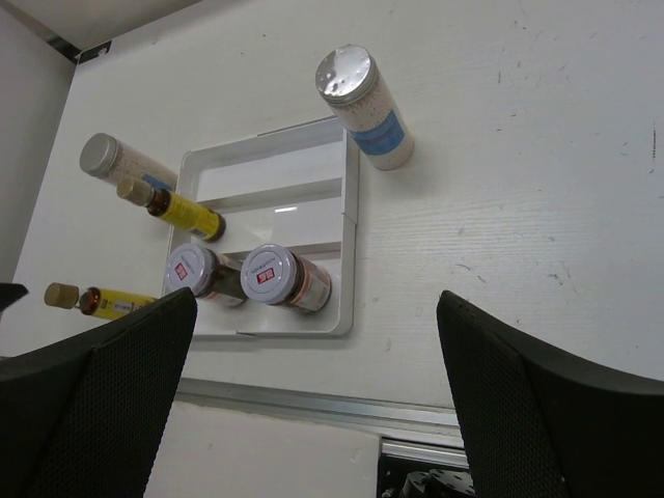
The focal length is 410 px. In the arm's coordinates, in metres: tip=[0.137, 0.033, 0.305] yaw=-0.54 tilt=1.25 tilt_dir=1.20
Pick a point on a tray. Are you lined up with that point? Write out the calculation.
Tray: at (282, 186)
Spot straight below the gripper: (456, 357)
Offset right in the image ≈ -0.211 m
Offset up in the image ≈ 0.231 m
Image right, in the arm's axes = (cos(yaw), sin(yaw)) = (cos(-0.54), sin(-0.54)) = (0.858, -0.514)
Image up, in the arm's axes = (-sin(yaw), cos(yaw)) = (0.514, 0.858)
Move = offset right × image right + offset up × image up = -0.211 × (0.858, -0.514) + 0.231 × (0.514, 0.858) = (-0.062, 0.307) m
New position = tip + move = (0.137, 0.033) + (-0.062, 0.307) = (0.075, 0.340) m
Length of the move = √((-0.062)² + 0.307²) = 0.313 m
Lined up (within 0.02 m)? 0.313 ≥ 0.02, so no
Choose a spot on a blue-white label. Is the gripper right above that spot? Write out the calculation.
Blue-white label: at (384, 139)
Spot straight below the gripper: (456, 357)
Offset right in the image ≈ -0.046 m
Offset up in the image ≈ 0.225 m
Image right, in the arm's axes = (cos(yaw), sin(yaw)) = (cos(-0.54), sin(-0.54)) = (0.858, -0.514)
Image up, in the arm's axes = (-sin(yaw), cos(yaw)) = (0.514, 0.858)
Move = offset right × image right + offset up × image up = -0.046 × (0.858, -0.514) + 0.225 × (0.514, 0.858) = (0.076, 0.217) m
New position = tip + move = (0.137, 0.033) + (0.076, 0.217) = (0.213, 0.250) m
Length of the move = √(0.076² + 0.217²) = 0.230 m
Lined up (within 0.02 m)? 0.230 ≥ 0.02, so no
